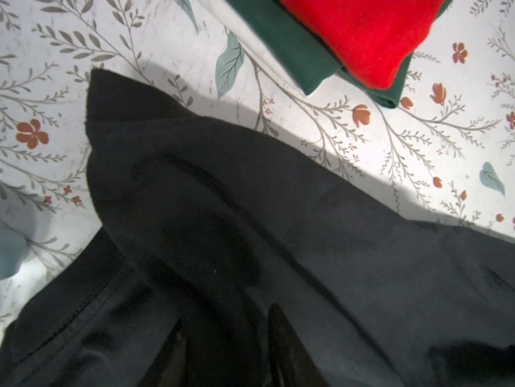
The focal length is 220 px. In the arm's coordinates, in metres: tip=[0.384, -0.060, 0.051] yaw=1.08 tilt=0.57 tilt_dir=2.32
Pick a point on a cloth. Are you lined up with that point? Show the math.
Cloth: pixel (399, 297)
Where the gripper would land: (216, 289)
Offset right in the picture: about 0.126 m
Offset up in the picture: about -0.012 m
Picture right, in the arm's axes = (cos(yaw), sin(yaw)) = (cos(1.08), sin(1.08)) = (0.471, 0.882)
Picture up, in the arm's axes = (-sin(yaw), cos(yaw)) = (-0.882, 0.471)
Move = offset right * picture right + offset up * picture up = 0.126 * (0.471, 0.882) + (-0.012) * (-0.882, 0.471) = (0.070, 0.105) m
Goal = tip + move = (0.384, -0.060) + (0.070, 0.105) = (0.454, 0.045) m
Length of the move = sqrt(0.070^2 + 0.105^2) = 0.126 m
Lined up (within 0.02 m)? 0.126 >= 0.02, so no
